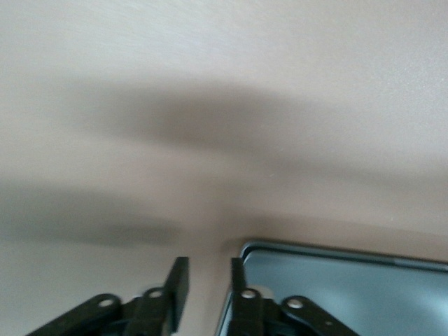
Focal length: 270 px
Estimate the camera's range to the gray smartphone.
I'd estimate 8.9 inches.
